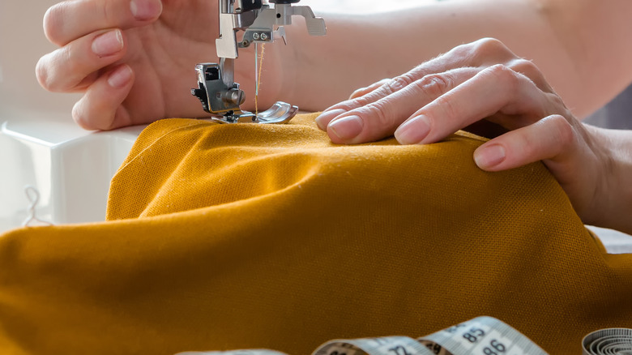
How much distance separates the camera from the sewing machine needle near <256, 69>? Answer in a sentence.
The distance from the camera to the sewing machine needle near <256, 69> is 37.4 centimeters.
How much distance separates the camera from the surface at <143, 301>? Answer in a sentence.
The distance from the camera to the surface at <143, 301> is 26.0 centimeters.
How much distance separates the camera from the surface at <155, 173>? Answer in a sentence.
The distance from the camera to the surface at <155, 173> is 32.5 centimeters.
How much distance separates the camera from the surface at <33, 237>? Answer in a sentence.
The distance from the camera to the surface at <33, 237> is 25.7 centimeters.
How much distance separates the camera from the surface at <424, 88>? Answer in a sentence.
The distance from the camera to the surface at <424, 88> is 34.6 centimeters.
